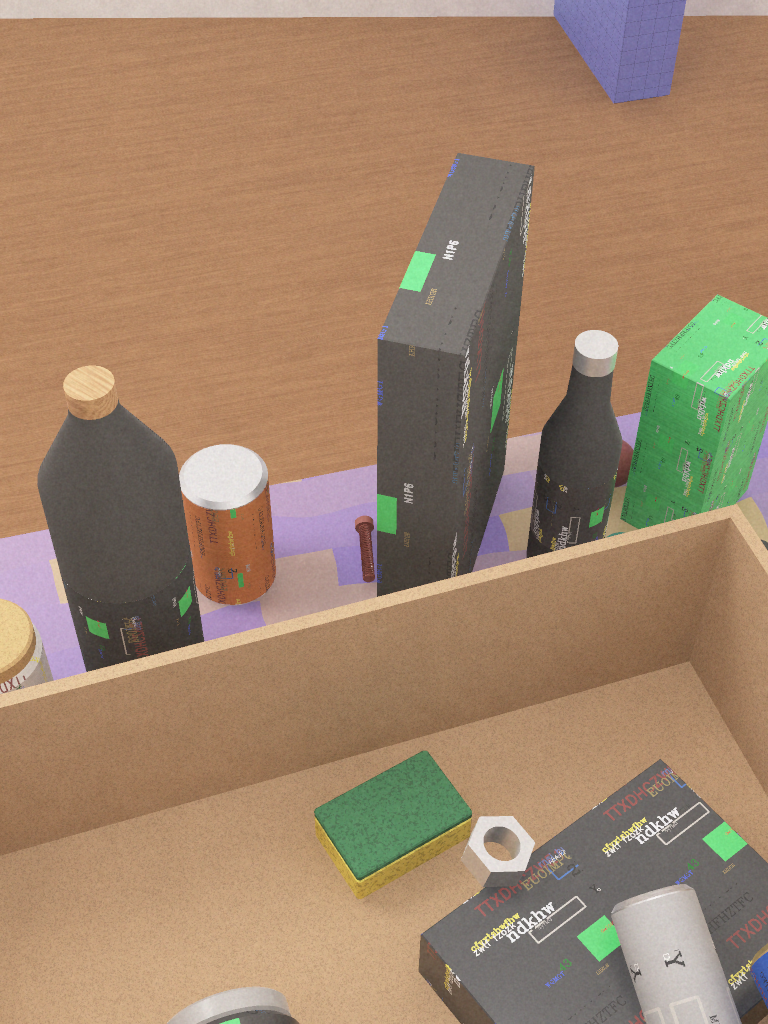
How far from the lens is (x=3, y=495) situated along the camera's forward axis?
217.6 centimetres

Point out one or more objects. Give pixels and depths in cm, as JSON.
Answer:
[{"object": "bolt", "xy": [366, 549], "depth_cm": 114.4}, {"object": "box", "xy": [700, 417], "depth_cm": 105.1}]

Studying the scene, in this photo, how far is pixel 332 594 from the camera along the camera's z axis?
1.13 m

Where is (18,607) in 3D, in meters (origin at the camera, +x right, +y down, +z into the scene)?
(-0.254, 0.066, 0.988)

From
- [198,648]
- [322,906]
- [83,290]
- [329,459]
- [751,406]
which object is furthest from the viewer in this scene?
[83,290]

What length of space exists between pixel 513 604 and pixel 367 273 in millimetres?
1656

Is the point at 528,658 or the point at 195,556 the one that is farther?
the point at 195,556

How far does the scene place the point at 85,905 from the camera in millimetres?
951

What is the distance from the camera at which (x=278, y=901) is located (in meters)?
0.95

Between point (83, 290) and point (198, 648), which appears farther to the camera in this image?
point (83, 290)

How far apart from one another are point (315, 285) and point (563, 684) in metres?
1.57

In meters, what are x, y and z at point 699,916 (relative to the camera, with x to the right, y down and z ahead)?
(0.188, 0.241, 0.846)

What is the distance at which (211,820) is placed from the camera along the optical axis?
3.258 feet

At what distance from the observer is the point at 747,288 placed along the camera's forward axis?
8.228 ft

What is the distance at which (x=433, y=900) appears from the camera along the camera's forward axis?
0.95 metres

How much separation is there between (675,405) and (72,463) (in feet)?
1.50

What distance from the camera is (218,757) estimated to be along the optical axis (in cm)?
97.2

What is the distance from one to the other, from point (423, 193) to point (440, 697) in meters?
1.83
